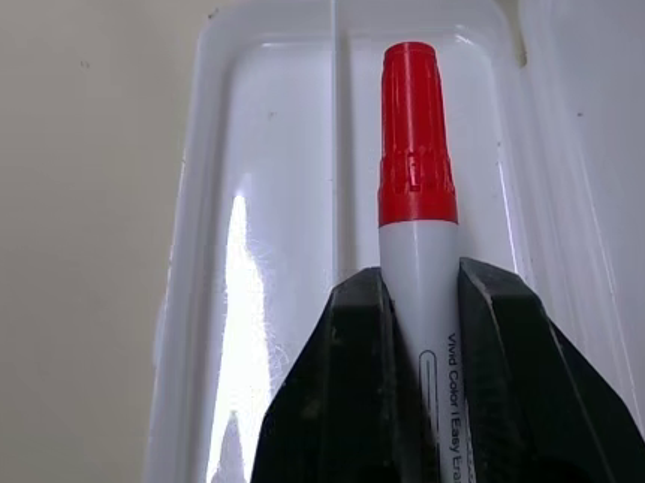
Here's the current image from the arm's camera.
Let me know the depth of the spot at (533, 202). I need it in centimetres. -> I'd estimate 14.0 cm.
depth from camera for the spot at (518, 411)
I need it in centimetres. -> Its depth is about 6.3 cm.
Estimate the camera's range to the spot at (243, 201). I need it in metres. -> About 0.152 m.
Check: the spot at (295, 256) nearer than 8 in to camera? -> Yes
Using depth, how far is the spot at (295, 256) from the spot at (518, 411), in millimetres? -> Just about 87 mm.
